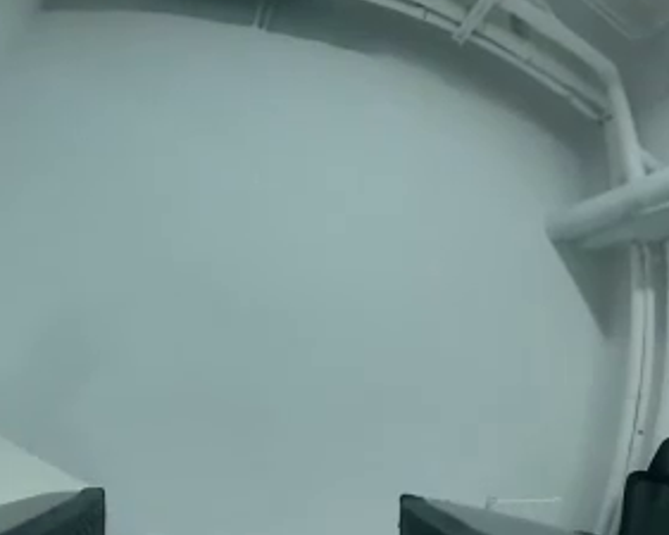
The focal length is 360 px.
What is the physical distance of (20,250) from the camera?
103.9cm

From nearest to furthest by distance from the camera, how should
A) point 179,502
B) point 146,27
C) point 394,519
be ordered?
point 179,502 < point 394,519 < point 146,27

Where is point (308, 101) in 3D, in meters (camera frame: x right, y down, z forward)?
(-0.097, -0.764, 1.599)

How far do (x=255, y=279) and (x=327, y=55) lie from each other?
120.1 centimetres

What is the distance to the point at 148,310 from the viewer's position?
1161 mm

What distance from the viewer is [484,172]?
6.052 ft

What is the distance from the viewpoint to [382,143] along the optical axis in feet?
5.468

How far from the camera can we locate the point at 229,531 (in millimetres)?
1063

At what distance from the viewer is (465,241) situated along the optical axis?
5.555 feet

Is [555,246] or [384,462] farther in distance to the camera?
[555,246]

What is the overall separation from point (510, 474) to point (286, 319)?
132.8 cm

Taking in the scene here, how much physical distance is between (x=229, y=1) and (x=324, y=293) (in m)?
1.589

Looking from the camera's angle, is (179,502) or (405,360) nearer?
(179,502)

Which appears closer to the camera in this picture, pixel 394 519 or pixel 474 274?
pixel 394 519

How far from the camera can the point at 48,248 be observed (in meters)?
1.083

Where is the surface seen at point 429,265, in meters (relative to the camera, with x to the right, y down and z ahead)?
(0.417, -0.014, 1.593)

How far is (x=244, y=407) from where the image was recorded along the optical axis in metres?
1.194

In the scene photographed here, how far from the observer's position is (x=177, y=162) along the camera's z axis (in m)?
1.331

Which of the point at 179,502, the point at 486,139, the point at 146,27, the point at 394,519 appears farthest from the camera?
the point at 486,139

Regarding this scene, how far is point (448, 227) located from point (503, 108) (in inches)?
37.56

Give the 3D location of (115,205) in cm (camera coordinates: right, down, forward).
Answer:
(-82.7, -26.6, 120.8)

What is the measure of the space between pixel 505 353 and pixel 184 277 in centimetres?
147.3

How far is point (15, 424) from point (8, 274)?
0.588 metres
